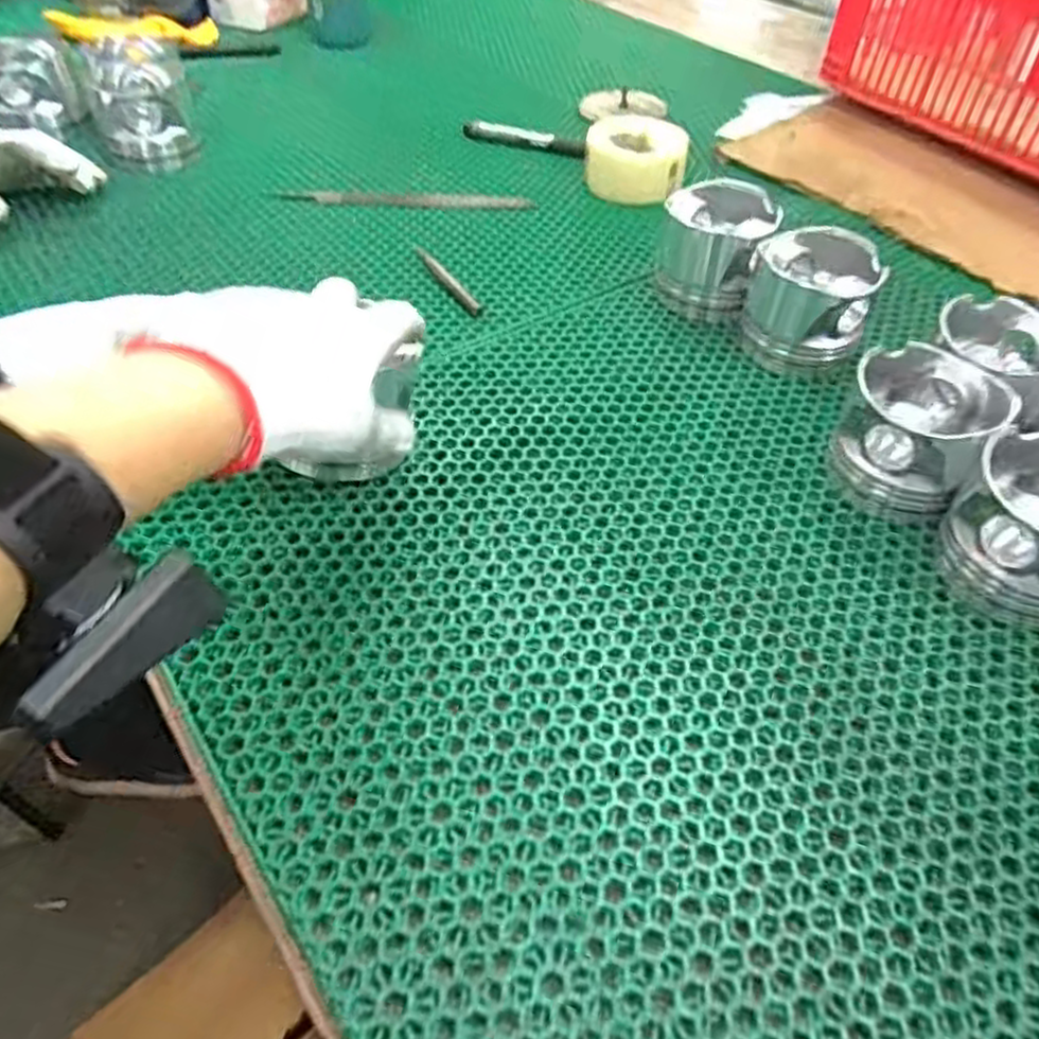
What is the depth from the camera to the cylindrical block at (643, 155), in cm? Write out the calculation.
Opposite edges: (583, 160), (687, 160)
Real size across the view ≈ 10.1 cm
Apparent size = 687 - 583 = 104 px
Focal length ≈ 780 px
Distance = focal length · real size / apparent size = 780 · 10.1 / 104 = 75.8 cm
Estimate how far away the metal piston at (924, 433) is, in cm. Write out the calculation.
Opposite edges: (954, 355), (874, 516)
Real size across the view ≈ 11.0 cm
Apparent size = √((954 - 874)² + (516 - 355)²) = 180 px
Distance = focal length · real size / apparent size = 780 · 11.0 / 180 = 47.7 cm
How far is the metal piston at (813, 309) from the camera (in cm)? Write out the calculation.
Opposite edges: (748, 277), (889, 277)
Real size across the view ≈ 10.4 cm
Apparent size = 889 - 748 = 141 px
Distance = focal length · real size / apparent size = 780 · 10.4 / 141 = 57.5 cm
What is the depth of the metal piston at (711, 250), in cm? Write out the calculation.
Opposite edges: (718, 178), (718, 323)
Real size across the view ≈ 11.4 cm
Apparent size = 323 - 178 = 145 px
Distance = focal length · real size / apparent size = 780 · 11.4 / 145 = 61.3 cm
